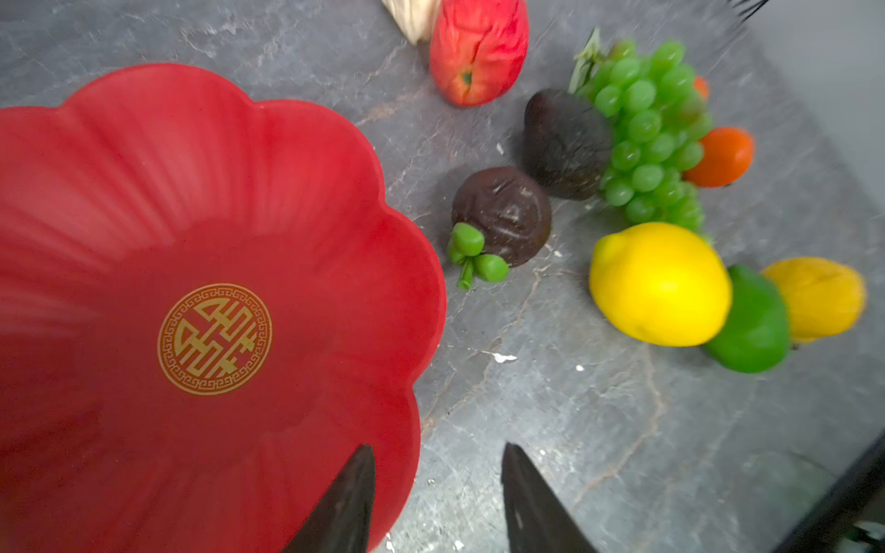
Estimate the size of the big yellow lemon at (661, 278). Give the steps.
True size ~ 7.0 cm
Opposite edges: (650, 342), (672, 225)
Apparent size = sqrt((672 - 650)**2 + (342 - 225)**2) = 119 px
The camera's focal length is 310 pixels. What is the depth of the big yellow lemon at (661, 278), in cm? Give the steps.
Depth = focal length * true size / apparent size = 310 * 7.0 / 119 = 18.2 cm
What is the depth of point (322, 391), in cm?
18.2
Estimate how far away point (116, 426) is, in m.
0.162
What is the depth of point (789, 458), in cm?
22.6
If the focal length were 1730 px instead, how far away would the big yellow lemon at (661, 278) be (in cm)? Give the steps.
Depth = focal length * true size / apparent size = 1730 * 7.0 / 119 = 101.8 cm
